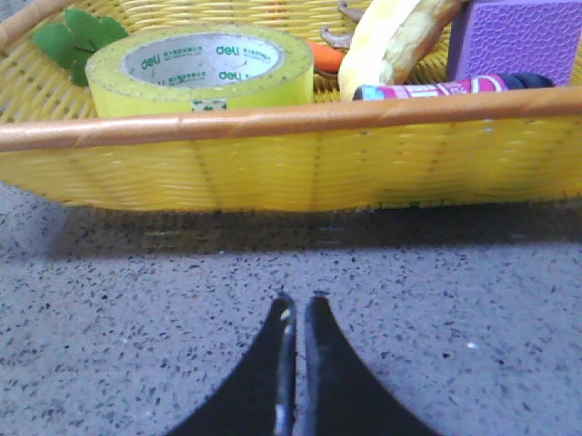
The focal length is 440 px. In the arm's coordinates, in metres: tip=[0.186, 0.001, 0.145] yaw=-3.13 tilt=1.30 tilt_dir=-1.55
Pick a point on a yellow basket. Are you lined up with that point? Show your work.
Yellow basket: pixel (489, 147)
Where the gripper would land if lowered straight down: (303, 406)
Gap right in the picture ≈ 0.071 m
Gap up in the picture ≈ 0.064 m
Picture right, in the arm's axes = (cos(yaw), sin(yaw)) = (cos(-3.13), sin(-3.13)) = (-1.000, -0.012)
Picture up, in the arm's axes = (-sin(yaw), cos(yaw)) = (0.012, -1.000)
Move = gap right × picture right + gap up × picture up = 0.071 × (-1.000, -0.012) + 0.064 × (0.012, -1.000) = (-0.070, -0.065) m
Target = tip + move = (0.186, 0.001) + (-0.070, -0.065) = (0.116, -0.064) m
Distance to move = √((-0.070)² + (-0.065)²) = 0.096 m
Lined up (within 0.02 m)? 0.096 ≥ 0.02, so no
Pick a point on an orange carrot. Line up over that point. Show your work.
Orange carrot: pixel (328, 58)
Where the gripper would land if lowered straight down: (303, 406)
Gap right in the picture ≈ 0.028 m
Gap up in the picture ≈ 0.234 m
Picture right, in the arm's axes = (cos(yaw), sin(yaw)) = (cos(-3.13), sin(-3.13)) = (-1.000, -0.012)
Picture up, in the arm's axes = (-sin(yaw), cos(yaw)) = (0.012, -1.000)
Move = gap right × picture right + gap up × picture up = 0.028 × (-1.000, -0.012) + 0.234 × (0.012, -1.000) = (-0.025, -0.234) m
Target = tip + move = (0.186, 0.001) + (-0.025, -0.234) = (0.161, -0.233) m
Distance to move = √((-0.025)² + (-0.234)²) = 0.235 m
Lined up before moving (within 0.02 m)? 0.235 ≥ 0.02, so no
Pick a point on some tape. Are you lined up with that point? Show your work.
Tape: pixel (196, 67)
Where the gripper would land if lowered straight down: (303, 406)
Gap right in the picture ≈ -0.055 m
Gap up in the picture ≈ 0.191 m
Picture right, in the arm's axes = (cos(yaw), sin(yaw)) = (cos(-3.13), sin(-3.13)) = (-1.000, -0.012)
Picture up, in the arm's axes = (-sin(yaw), cos(yaw)) = (0.012, -1.000)
Move = gap right × picture right + gap up × picture up = -0.055 × (-1.000, -0.012) + 0.191 × (0.012, -1.000) = (0.057, -0.190) m
Target = tip + move = (0.186, 0.001) + (0.057, -0.190) = (0.243, -0.189) m
Distance to move = √(0.057² + (-0.190)²) = 0.198 m
Lined up (within 0.02 m)? 0.198 ≥ 0.02, so no
